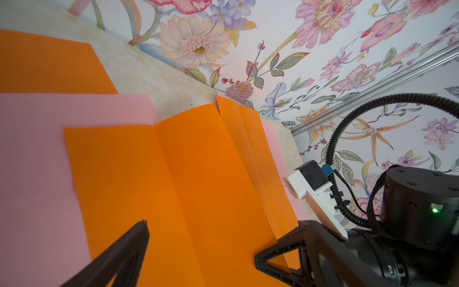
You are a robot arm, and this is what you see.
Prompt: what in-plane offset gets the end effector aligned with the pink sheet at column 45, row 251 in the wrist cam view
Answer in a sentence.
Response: To center the pink sheet at column 45, row 251 on the tool axis, the gripper moves 15.2 centimetres left and 5.1 centimetres down.

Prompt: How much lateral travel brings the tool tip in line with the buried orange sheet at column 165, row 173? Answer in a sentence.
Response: Compared with the fingertips, the buried orange sheet at column 165, row 173 sits off to the side by 9.2 centimetres left.

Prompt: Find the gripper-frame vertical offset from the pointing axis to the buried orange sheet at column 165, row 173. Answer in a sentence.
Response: In the gripper's frame, the vertical correction needed to align with the buried orange sheet at column 165, row 173 is 6.1 centimetres down.

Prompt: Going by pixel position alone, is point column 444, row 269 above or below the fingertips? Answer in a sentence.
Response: Point column 444, row 269 appears below the fingertips in the frame.

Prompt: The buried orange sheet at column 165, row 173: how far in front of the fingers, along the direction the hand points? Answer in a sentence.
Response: Along the tool axis, the buried orange sheet at column 165, row 173 sits beyond the tool tip by 12.9 centimetres.

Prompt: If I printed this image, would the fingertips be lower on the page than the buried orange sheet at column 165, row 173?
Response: Yes.

